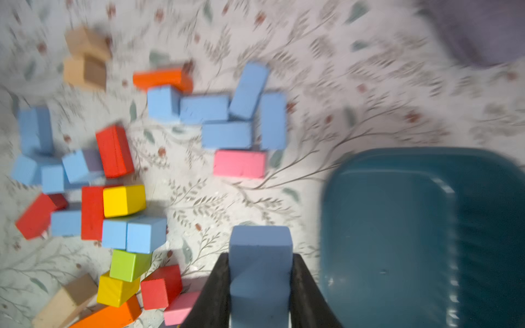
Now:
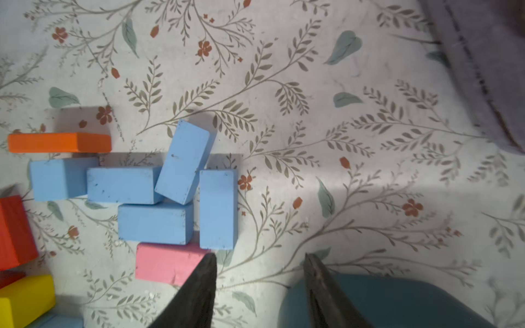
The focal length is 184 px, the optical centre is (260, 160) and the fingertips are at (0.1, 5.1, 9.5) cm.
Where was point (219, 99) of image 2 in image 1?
[270, 51]
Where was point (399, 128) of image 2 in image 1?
[399, 62]
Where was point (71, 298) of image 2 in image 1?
[158, 202]
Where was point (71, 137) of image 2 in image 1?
[176, 73]
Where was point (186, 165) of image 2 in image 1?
[250, 91]
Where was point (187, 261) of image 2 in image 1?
[252, 159]
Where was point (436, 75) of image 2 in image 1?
[421, 26]
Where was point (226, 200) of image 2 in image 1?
[279, 113]
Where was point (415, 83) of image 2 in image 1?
[407, 32]
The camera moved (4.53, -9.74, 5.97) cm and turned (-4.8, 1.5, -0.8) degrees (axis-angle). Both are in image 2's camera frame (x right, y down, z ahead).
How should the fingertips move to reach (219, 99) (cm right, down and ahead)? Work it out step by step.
Same point in image 1: (270, 51)
Lens distortion: small, but non-square pixels can throw off triangulation
Depth ≈ 16.0 cm
Right of the camera ≈ -3.6 cm
Down from the camera ≈ -4.9 cm
Offset = (right, down, depth) - fingertips = (-3.6, -4.9, 16.0) - (0.1, 5.1, 9.5) = (-3.7, -10.0, 6.5) cm
Would the fingertips close on that exact spot? no
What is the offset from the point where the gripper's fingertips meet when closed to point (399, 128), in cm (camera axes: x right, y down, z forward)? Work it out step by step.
Same point in image 1: (399, 62)
Lens distortion: small, but non-square pixels can throw off triangulation
Depth ≈ 14.8 cm
Right of the camera ≈ 11.2 cm
Down from the camera ≈ -2.4 cm
Offset = (right, down, depth) - fingertips = (11.2, -2.4, 14.8) - (0.1, 5.1, 9.5) = (11.1, -7.5, 5.3) cm
Would the fingertips close on that exact spot? no
